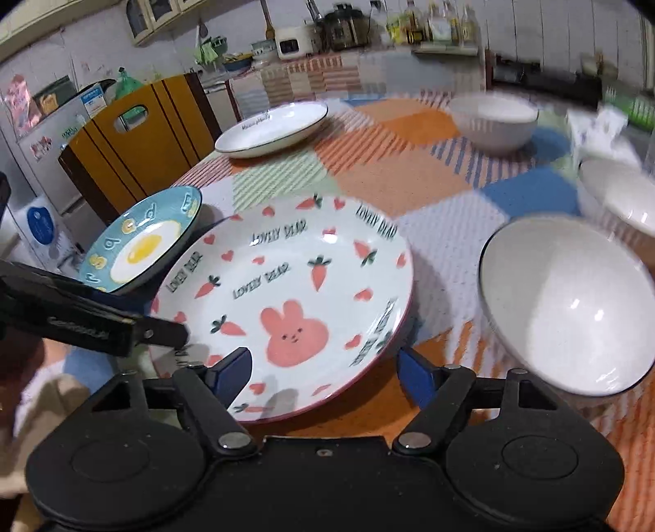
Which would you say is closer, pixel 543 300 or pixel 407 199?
pixel 543 300

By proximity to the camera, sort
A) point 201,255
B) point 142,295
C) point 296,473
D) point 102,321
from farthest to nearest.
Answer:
point 142,295, point 201,255, point 102,321, point 296,473

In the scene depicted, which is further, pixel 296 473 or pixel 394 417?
pixel 394 417

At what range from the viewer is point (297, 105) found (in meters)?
0.51

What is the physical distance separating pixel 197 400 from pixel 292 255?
0.19 metres

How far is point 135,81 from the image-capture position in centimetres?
166.7

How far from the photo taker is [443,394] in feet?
0.25

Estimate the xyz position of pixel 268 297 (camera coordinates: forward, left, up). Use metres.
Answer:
(0.231, 0.042, -0.010)

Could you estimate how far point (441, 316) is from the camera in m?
0.19

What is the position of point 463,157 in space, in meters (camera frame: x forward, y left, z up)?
(0.321, -0.170, 0.154)

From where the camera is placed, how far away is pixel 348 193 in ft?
1.04

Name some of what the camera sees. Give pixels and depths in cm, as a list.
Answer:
- bunny plate (286, 295): 22.9 cm

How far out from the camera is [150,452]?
47 millimetres

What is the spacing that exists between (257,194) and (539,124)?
0.46m

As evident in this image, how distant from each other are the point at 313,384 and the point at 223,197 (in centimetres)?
30.5

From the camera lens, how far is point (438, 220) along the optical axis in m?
0.26

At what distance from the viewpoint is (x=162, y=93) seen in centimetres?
57.0

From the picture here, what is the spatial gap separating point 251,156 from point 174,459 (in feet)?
1.47
